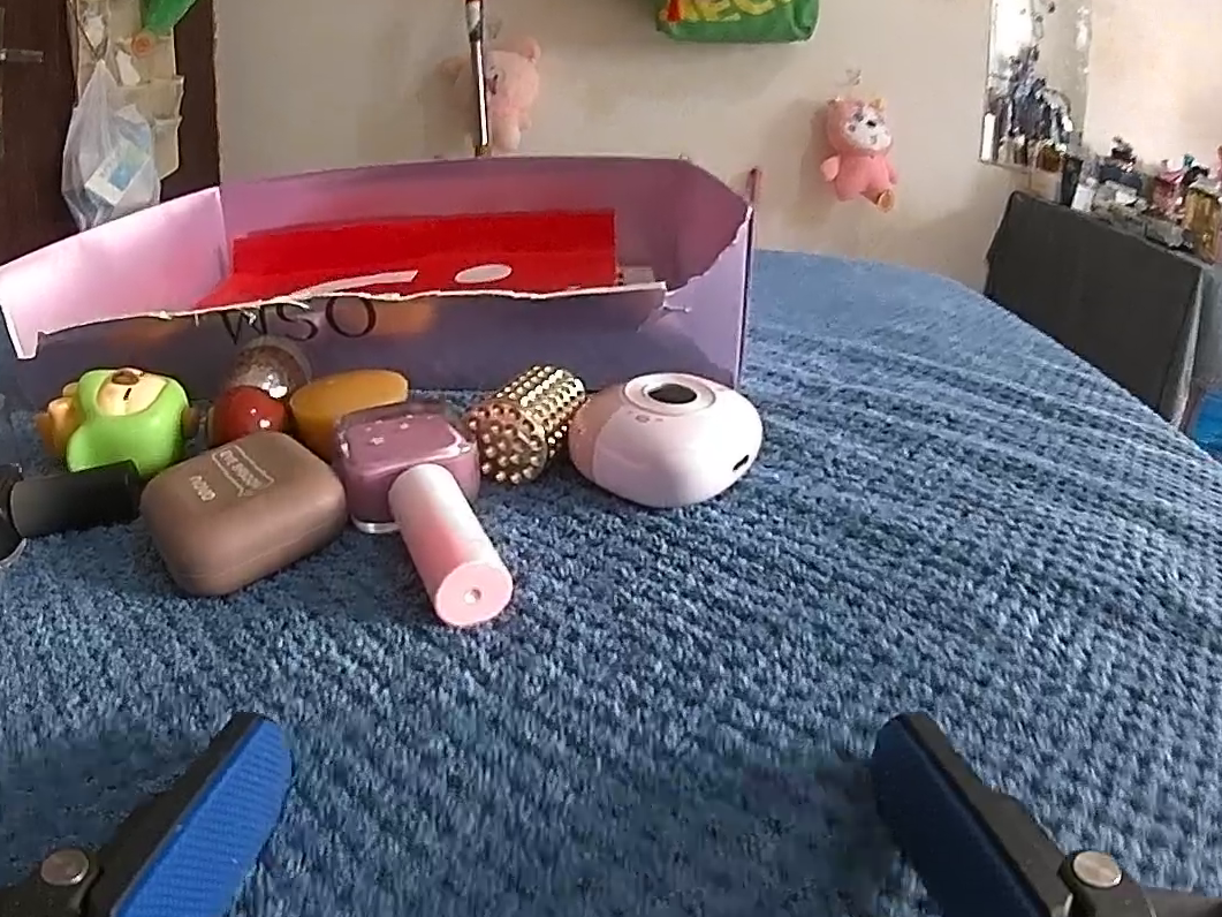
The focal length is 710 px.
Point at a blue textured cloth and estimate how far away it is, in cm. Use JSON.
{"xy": [923, 547], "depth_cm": 16.2}
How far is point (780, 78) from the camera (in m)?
1.205
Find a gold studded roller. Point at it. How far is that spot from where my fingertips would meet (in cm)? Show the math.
Where the fingertips would meet: pixel (585, 710), depth ~ 12.9 cm
Gold studded roller: pixel (526, 419), depth ~ 18.2 cm
Ahead = object depth - fingertip depth = 18.2 - 12.9 = 5.3 cm
Right of the fingertips ~ -1.5 cm
Down from the fingertips ~ -6.1 cm
Total distance = sqrt(ahead**2 + right**2 + down**2) = sqrt(5.3**2 + (-1.5)**2 + (-6.1)**2) = 8.2 cm
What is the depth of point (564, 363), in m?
0.234
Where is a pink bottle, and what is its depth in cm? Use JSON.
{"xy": [439, 510], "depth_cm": 15.0}
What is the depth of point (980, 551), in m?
0.159
